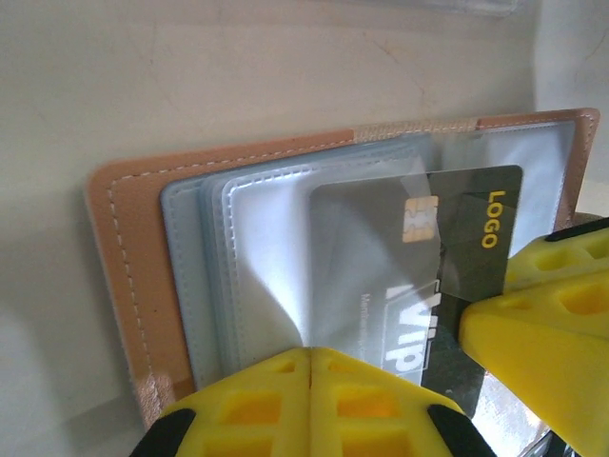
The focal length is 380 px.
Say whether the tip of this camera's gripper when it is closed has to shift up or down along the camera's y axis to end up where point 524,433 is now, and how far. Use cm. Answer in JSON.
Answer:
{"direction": "down", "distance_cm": 10.2}

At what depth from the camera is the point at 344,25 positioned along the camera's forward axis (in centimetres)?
8.3

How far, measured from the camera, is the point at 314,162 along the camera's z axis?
0.08 meters

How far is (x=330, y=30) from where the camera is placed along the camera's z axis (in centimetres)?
8.1

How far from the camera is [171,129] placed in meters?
0.07

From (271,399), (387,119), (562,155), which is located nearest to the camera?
(271,399)

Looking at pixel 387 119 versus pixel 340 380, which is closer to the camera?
pixel 340 380

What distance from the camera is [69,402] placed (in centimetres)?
7.6

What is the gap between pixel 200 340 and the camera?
3.06 inches

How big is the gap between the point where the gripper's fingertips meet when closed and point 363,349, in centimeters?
1.4

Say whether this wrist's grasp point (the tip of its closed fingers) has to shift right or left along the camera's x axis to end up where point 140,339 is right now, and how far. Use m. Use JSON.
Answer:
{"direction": "left", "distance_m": 0.035}

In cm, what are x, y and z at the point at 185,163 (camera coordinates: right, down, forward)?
(-2.3, -1.2, 7.0)

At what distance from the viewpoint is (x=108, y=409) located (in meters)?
0.08

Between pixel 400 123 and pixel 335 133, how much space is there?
23 mm

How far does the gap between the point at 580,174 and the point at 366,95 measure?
9.5 centimetres

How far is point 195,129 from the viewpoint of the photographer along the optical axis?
0.07m

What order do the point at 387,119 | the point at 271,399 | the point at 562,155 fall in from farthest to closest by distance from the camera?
1. the point at 562,155
2. the point at 387,119
3. the point at 271,399

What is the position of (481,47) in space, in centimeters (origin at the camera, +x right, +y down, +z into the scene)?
(5.2, -5.3, 10.9)

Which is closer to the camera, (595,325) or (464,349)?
(595,325)

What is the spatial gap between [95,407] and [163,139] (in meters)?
0.06

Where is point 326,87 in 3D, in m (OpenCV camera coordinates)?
(0.005, -0.032, 0.085)

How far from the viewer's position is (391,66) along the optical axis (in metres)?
0.09

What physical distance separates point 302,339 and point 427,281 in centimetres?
3.4

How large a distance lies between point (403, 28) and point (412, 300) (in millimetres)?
68

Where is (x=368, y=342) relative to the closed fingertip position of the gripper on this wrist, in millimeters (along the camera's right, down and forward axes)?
(15, -6, 1)

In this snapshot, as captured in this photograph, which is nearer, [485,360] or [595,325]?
[595,325]

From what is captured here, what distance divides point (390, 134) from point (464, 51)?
36 mm
